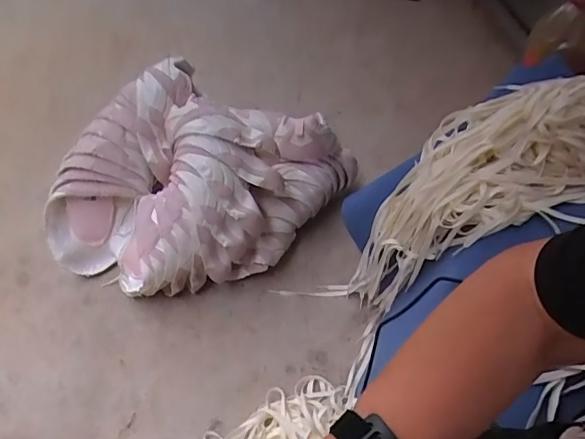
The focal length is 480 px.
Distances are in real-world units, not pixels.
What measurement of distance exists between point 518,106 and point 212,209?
0.487 meters

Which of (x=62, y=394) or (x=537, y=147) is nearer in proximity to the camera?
(x=537, y=147)

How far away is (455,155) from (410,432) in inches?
18.29

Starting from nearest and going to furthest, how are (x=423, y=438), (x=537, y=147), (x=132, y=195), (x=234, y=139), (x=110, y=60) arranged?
(x=423, y=438), (x=537, y=147), (x=234, y=139), (x=132, y=195), (x=110, y=60)

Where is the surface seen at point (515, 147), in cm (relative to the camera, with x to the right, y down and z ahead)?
(28.5, -9.1, 60.9)

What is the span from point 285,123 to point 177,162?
10.79 inches

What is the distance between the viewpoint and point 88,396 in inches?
31.03

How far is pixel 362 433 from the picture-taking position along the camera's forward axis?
0.954 feet

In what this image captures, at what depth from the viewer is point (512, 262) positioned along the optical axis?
32.0 centimetres

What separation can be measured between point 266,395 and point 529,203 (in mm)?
489

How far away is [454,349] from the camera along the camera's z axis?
0.954 ft

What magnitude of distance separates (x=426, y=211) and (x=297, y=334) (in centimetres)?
33.3

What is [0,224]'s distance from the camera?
1054 mm

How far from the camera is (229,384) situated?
31.99 inches

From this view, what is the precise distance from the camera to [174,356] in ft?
2.746

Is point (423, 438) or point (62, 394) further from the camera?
point (62, 394)

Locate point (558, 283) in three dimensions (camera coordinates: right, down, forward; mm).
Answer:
(155, 37, 278)

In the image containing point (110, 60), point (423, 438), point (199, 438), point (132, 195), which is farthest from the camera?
point (110, 60)

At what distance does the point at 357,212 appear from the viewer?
2.892 ft

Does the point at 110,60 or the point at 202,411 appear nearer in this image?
the point at 202,411

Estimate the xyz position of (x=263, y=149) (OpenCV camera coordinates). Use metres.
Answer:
(-0.052, -0.125, 0.856)

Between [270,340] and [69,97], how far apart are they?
3.824ft

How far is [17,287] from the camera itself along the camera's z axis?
3.060 feet
